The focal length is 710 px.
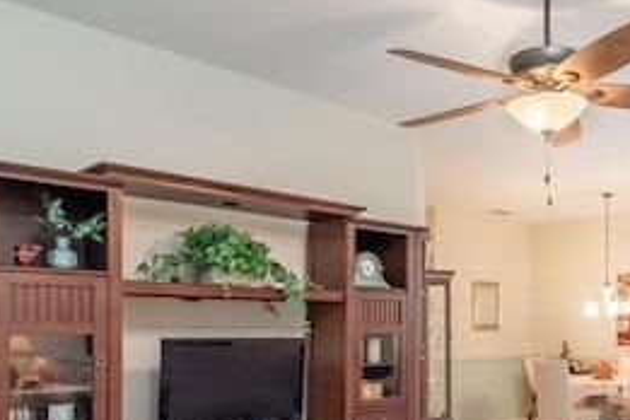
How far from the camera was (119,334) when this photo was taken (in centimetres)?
355

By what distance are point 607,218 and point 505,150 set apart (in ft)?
11.8

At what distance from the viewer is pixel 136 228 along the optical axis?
420 centimetres

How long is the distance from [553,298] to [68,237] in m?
7.09

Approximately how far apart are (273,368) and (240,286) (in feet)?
1.89

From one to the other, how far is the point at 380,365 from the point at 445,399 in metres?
2.01

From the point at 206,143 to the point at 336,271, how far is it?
1050 mm

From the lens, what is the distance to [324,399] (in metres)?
4.40

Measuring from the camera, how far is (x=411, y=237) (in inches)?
186

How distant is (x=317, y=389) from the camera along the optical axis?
4.48m

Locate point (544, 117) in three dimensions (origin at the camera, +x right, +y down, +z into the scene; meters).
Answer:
(0.95, -0.39, 2.83)

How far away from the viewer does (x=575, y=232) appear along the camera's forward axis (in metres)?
8.99

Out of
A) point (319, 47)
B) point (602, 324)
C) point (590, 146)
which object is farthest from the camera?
point (602, 324)

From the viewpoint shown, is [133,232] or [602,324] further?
[602,324]

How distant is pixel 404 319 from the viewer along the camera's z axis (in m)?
4.60

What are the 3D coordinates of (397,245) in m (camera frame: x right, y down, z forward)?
(0.57, 0.24, 4.77)

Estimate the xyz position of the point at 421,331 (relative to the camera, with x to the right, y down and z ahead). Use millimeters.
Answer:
(727, 827, 4694)

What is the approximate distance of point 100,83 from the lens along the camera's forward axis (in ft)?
13.5

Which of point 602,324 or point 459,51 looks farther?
point 602,324

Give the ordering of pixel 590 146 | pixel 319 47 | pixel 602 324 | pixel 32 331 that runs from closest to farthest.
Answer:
1. pixel 32 331
2. pixel 319 47
3. pixel 590 146
4. pixel 602 324

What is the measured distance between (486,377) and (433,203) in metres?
2.38

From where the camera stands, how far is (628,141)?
5221 mm

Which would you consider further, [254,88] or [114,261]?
[254,88]
